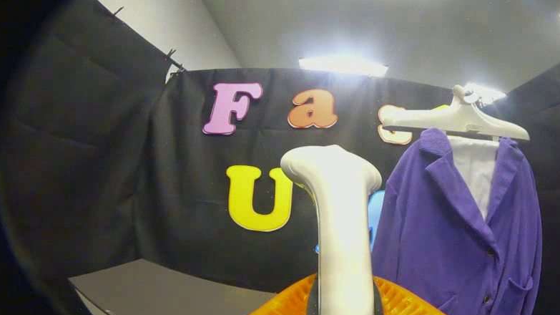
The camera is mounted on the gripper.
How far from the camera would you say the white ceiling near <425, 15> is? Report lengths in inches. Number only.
57.9
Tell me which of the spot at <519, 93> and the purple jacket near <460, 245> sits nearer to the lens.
purple jacket near <460, 245>
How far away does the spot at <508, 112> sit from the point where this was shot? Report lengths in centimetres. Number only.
75.5
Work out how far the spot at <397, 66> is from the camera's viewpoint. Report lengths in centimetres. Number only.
249.6
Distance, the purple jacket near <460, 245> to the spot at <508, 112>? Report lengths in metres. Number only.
1.068
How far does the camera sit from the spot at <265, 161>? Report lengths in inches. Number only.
39.5
